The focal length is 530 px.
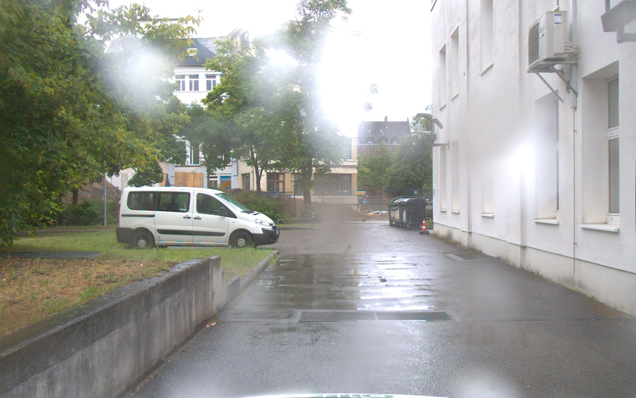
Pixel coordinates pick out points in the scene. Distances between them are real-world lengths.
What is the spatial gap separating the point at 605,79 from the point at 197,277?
6999mm

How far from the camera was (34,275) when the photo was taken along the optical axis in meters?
5.55

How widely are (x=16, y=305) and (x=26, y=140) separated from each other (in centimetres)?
357

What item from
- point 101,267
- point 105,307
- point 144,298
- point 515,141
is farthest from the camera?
point 515,141

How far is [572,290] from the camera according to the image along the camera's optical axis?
29.2 feet

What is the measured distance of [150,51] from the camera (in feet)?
21.0

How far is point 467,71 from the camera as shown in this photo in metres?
15.8

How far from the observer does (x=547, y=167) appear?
35.0 feet

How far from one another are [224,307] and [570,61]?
6.66m

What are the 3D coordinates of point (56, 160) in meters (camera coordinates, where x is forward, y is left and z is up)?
(6.71, 3.35, 0.43)

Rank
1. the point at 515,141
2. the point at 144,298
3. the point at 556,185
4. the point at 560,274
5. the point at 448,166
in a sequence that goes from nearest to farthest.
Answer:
1. the point at 144,298
2. the point at 560,274
3. the point at 556,185
4. the point at 515,141
5. the point at 448,166

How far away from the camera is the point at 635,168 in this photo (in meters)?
7.17

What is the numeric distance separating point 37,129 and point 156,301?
311 centimetres

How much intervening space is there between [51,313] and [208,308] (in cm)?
329

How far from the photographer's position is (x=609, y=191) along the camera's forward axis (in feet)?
28.3

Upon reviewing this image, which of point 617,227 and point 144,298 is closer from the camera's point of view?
point 144,298

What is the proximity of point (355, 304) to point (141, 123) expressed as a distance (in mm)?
5203

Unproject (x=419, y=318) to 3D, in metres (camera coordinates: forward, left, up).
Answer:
(7.13, -1.29, -1.56)

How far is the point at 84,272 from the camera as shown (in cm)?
578

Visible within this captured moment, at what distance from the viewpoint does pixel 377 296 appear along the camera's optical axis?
8.94m

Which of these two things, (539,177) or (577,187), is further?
(539,177)

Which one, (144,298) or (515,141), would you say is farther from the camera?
(515,141)

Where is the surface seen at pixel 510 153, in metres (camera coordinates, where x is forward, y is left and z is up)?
(11.94, -4.18, 0.90)
